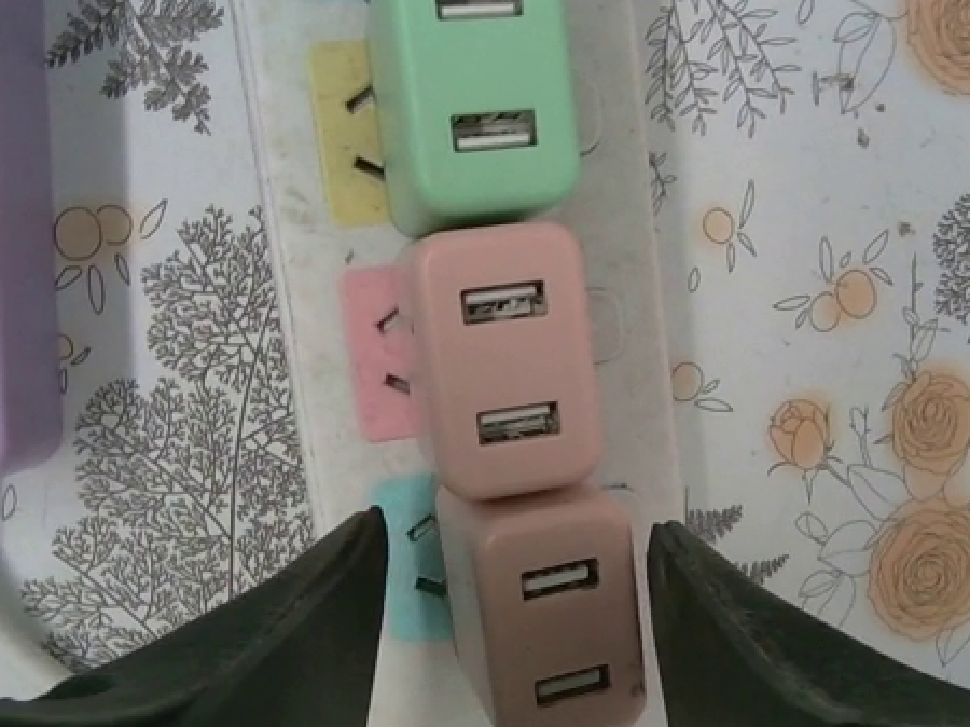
the white power strip lateral offset from jaws:
0.042 metres left
approach-axis distance from the fingertips to the white power strip:
0.049 metres
tool tip to the pink plug at [503, 357] along axis:
0.006 metres
distance, fingertips to the brown plug at [544, 613]:
0.022 metres
the green plug at [473, 65] depth estimate:
0.119 metres
the green plug at [473, 65] side-to-side offset from the jaws:
0.006 metres left
